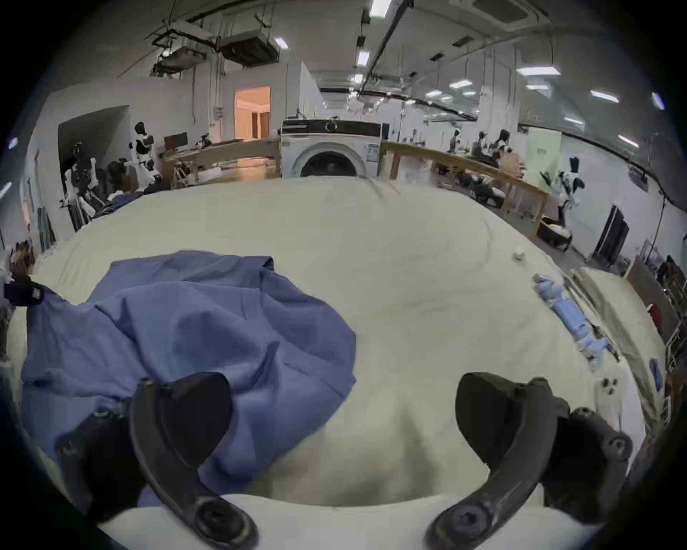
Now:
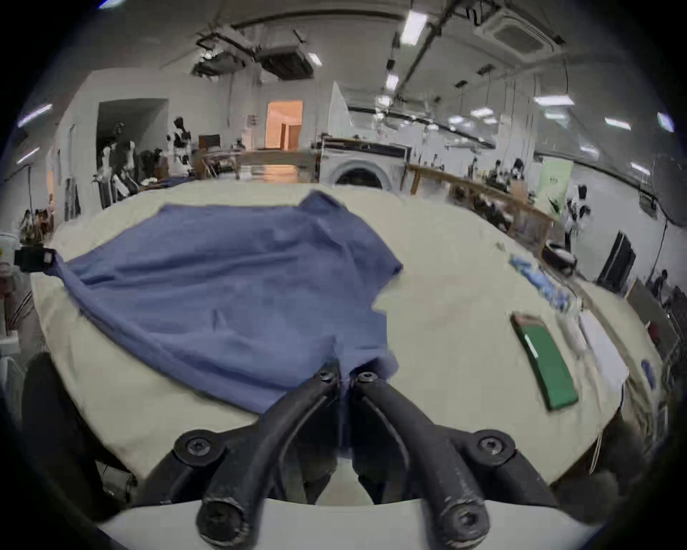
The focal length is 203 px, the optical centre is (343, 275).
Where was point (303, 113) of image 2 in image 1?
[271, 99]
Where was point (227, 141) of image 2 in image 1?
[194, 138]
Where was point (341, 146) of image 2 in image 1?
[304, 129]
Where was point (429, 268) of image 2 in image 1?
[421, 383]
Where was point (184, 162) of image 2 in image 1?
[149, 168]
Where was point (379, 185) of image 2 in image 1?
[352, 169]
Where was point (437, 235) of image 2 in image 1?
[434, 261]
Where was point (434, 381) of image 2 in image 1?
out of view
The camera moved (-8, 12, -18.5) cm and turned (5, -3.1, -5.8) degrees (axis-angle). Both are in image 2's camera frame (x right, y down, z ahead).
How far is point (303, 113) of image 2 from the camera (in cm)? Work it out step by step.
In image 1: (271, 99)
Lens distortion: too large to triangulate
Depth by eye ≈ 462.9 cm
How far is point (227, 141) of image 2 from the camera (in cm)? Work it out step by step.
In image 1: (194, 138)
Lens distortion: too large to triangulate
Depth by eye ≈ 442.1 cm
